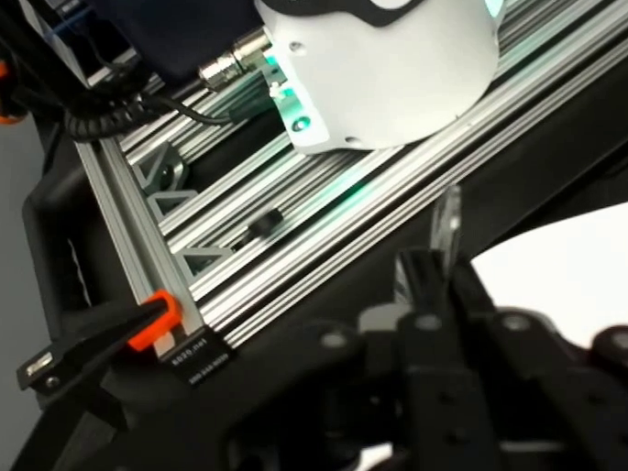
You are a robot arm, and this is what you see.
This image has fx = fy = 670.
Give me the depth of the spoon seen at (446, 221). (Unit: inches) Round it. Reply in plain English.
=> In this image, the depth of the spoon seen at (446, 221) is roughly 7 inches.
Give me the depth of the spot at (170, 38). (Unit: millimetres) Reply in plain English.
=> The spot at (170, 38) lies at roughly 567 millimetres from the camera.
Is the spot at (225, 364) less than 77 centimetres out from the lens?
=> Yes
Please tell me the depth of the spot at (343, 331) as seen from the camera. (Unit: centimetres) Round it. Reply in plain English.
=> In this image, the depth of the spot at (343, 331) is roughly 12 centimetres.
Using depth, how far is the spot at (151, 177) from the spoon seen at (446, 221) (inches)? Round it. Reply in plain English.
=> The real-world distance between the spot at (151, 177) and the spoon seen at (446, 221) is approximately 16 inches.
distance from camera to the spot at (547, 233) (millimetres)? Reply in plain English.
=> Looking through the camera, the spot at (547, 233) is about 408 millimetres away.
